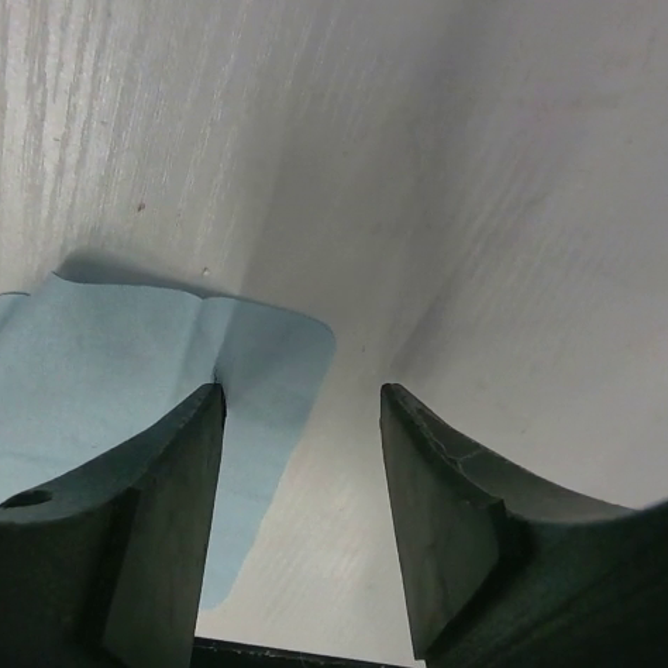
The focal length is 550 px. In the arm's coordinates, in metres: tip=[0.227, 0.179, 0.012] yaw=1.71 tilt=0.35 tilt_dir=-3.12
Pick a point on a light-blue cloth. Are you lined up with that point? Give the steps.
Light-blue cloth: pixel (52, 375)
Going straight down, the gripper lands at: (301, 384)
Gap right in the image ~ -0.067 m
Gap up in the image ~ 0.004 m
Image right, in the arm's axes = (cos(yaw), sin(yaw)) = (cos(1.71), sin(1.71)) = (-0.139, 0.990)
Image up, in the arm's axes = (-sin(yaw), cos(yaw)) = (-0.990, -0.139)
Move = gap right * image right + gap up * image up = -0.067 * (-0.139, 0.990) + 0.004 * (-0.990, -0.139) = (0.005, -0.067) m
Target = tip + move = (0.227, 0.179) + (0.005, -0.067) = (0.232, 0.112) m
Distance to move = sqrt(0.005**2 + (-0.067)**2) = 0.067 m
Lined up (within 0.02 m)? 0.067 >= 0.02, so no
